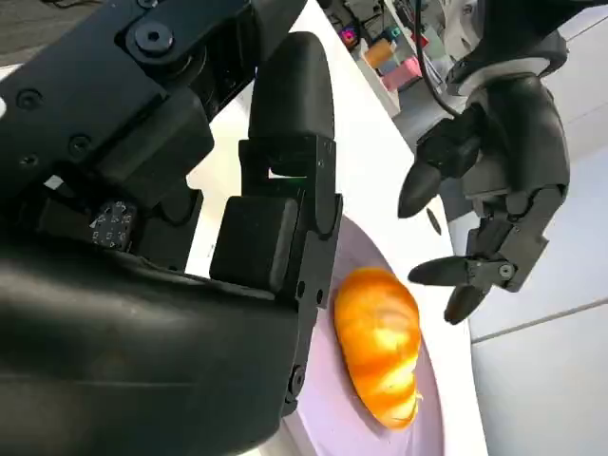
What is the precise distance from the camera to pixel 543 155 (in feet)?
0.654

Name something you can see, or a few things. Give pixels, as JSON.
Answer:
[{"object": "orange-and-white striped bread", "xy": [380, 341]}, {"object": "lavender plate", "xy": [327, 417]}]

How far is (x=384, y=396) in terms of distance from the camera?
245 millimetres
